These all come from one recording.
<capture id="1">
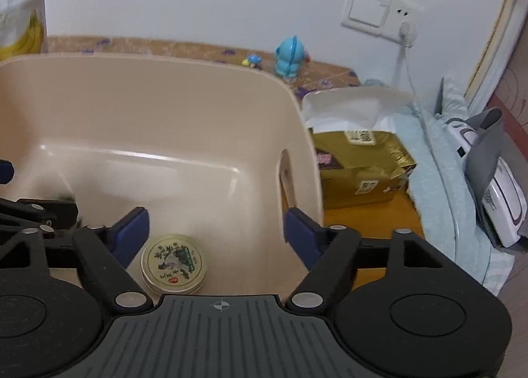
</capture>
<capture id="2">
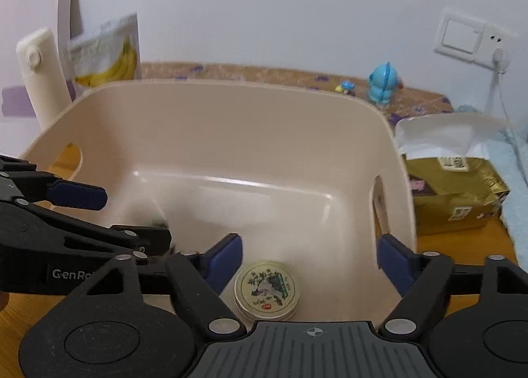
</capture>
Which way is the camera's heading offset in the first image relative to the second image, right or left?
Right.
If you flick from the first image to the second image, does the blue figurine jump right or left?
Right.
